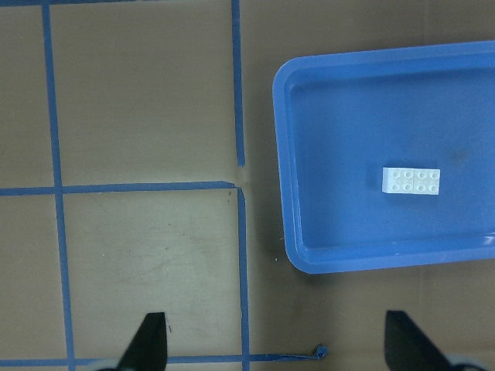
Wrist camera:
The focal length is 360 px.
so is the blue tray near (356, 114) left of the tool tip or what No
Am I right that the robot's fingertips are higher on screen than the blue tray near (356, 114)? No
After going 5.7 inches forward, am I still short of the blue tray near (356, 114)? Yes
